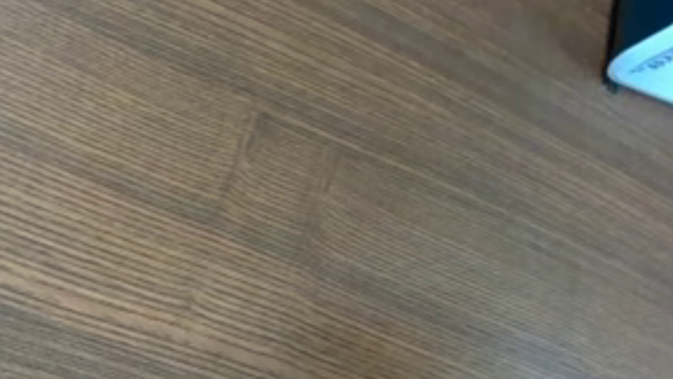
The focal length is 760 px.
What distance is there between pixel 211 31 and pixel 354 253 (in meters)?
0.10

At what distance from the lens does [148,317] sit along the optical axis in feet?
0.86

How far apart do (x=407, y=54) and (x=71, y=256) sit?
16.4 cm

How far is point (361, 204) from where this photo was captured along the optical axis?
1.026 ft

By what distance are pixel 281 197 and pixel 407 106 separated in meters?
0.07

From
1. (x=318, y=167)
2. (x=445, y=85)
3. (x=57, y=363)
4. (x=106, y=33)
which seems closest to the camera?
(x=57, y=363)

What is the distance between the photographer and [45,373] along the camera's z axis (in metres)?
0.24

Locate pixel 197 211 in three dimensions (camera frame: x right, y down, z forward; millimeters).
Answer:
(-52, 8, 278)

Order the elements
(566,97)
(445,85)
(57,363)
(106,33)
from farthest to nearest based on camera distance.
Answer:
(566,97) > (445,85) > (106,33) > (57,363)

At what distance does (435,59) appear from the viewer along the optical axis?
0.34 m

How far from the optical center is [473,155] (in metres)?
0.34

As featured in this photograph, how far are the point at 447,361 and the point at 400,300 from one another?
0.112 feet

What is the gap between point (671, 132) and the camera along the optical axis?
40.4cm

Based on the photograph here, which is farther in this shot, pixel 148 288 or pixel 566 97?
pixel 566 97

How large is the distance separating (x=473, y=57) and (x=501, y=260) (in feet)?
0.29

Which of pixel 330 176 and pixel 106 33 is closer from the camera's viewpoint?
pixel 106 33

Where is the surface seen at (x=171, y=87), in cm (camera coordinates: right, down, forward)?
(-6.1, -3.7, 28.0)

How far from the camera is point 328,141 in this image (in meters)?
0.31

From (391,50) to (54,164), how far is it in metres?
0.15

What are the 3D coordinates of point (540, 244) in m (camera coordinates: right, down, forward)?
(0.089, 0.025, 0.355)

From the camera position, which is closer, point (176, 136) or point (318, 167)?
point (176, 136)

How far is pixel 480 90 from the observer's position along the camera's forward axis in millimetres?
349

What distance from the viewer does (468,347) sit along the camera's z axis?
0.33m
